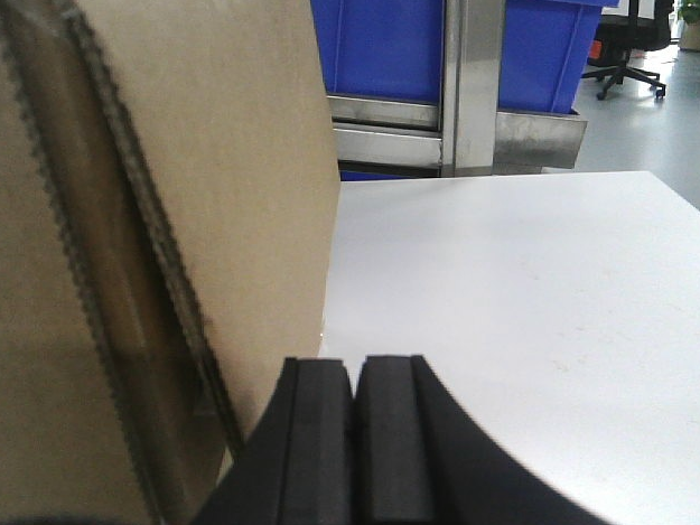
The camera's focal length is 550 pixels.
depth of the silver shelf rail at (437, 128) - 71.5 centimetres.
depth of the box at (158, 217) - 9.7 centimetres.
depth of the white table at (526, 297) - 45.3 centimetres.
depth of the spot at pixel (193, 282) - 10.7 centimetres.
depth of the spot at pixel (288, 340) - 19.2 centimetres.
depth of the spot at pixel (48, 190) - 8.4 centimetres.
